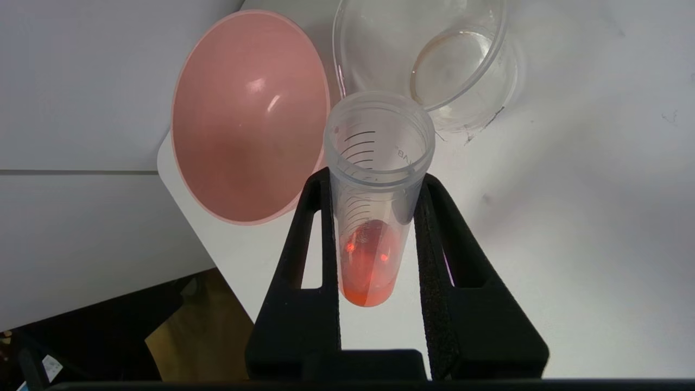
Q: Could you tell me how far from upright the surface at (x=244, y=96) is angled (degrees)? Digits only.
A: 39
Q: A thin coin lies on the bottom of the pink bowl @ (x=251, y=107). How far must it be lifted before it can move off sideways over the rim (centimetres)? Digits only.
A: 6.6
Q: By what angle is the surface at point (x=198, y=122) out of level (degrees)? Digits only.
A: 69
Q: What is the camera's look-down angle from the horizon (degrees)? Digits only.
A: 62
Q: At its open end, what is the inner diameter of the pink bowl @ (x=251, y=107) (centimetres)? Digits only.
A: 13.3
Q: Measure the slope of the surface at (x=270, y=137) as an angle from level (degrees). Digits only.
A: 16
